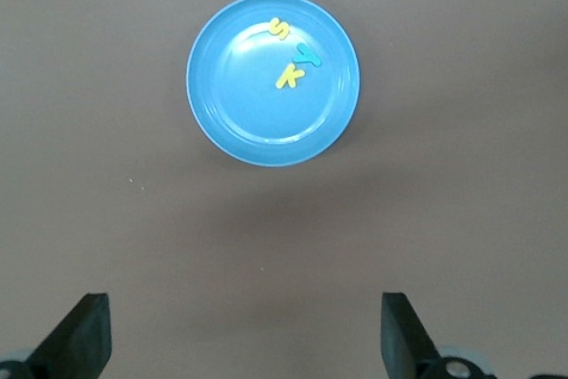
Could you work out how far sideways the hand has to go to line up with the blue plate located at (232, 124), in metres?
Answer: 0.042 metres to the left
